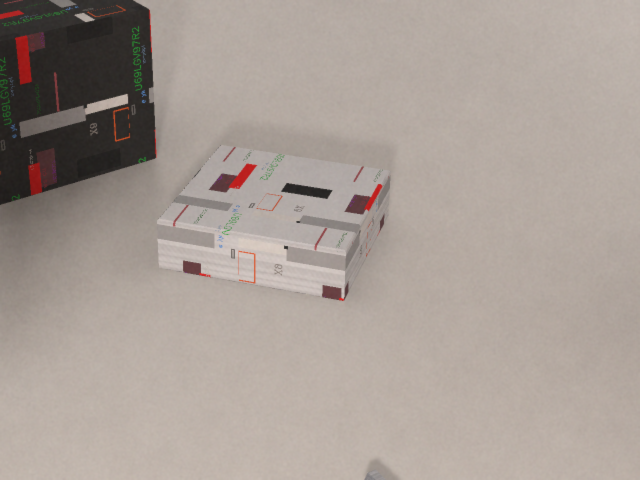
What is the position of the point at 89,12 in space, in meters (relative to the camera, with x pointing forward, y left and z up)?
(0.605, 0.108, 0.106)

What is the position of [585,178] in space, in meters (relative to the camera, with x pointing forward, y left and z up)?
(0.644, -0.132, 0.031)

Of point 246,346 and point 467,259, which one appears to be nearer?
point 246,346

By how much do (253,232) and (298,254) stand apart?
0.021 m

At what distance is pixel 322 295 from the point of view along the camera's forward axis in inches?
21.33

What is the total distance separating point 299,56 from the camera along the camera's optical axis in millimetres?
774

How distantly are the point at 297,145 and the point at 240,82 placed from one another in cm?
8.7

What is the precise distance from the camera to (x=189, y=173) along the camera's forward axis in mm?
639

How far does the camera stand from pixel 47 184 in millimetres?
617

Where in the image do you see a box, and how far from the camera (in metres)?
(275, 221), 0.548 metres

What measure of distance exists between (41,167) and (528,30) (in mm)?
351

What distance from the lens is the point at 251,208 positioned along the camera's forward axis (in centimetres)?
55.7

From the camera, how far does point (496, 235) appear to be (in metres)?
0.592

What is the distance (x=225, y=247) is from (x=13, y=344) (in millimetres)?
96

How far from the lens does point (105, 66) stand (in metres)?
0.610

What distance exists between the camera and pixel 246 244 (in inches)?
21.27

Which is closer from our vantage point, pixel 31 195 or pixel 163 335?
pixel 163 335

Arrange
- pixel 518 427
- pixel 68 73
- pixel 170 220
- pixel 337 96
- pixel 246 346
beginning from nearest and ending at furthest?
1. pixel 518 427
2. pixel 246 346
3. pixel 170 220
4. pixel 68 73
5. pixel 337 96
